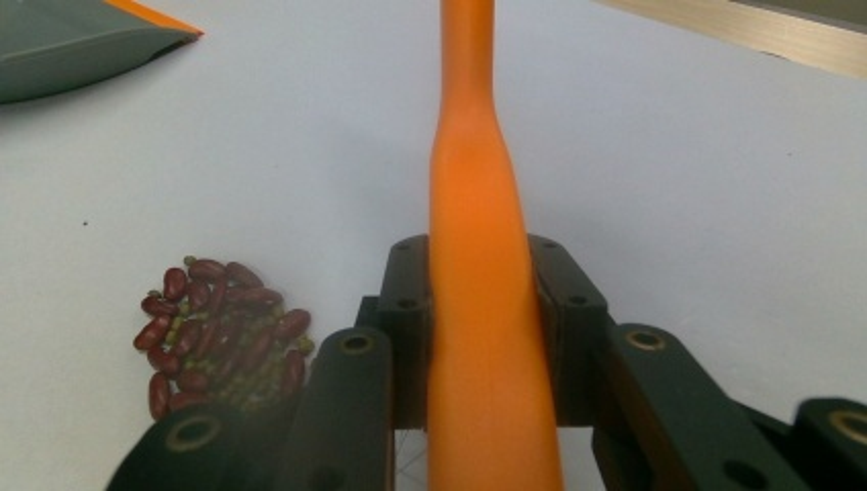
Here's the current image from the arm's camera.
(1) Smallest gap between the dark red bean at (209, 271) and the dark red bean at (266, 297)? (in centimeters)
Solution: 1.2
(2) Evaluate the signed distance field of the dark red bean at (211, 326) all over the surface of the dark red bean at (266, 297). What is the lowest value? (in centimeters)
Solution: 1.1
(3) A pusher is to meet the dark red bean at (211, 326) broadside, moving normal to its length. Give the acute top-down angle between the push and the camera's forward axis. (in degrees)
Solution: 86
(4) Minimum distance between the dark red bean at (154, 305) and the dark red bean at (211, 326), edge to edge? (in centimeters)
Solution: 1.3
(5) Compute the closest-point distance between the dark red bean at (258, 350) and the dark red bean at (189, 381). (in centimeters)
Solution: 1.0
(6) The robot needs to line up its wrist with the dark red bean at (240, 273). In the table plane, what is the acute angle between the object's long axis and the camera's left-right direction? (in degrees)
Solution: 36
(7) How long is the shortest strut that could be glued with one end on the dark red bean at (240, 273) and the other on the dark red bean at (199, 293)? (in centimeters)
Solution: 0.8
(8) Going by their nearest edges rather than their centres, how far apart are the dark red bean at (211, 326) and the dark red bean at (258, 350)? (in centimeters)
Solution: 1.3
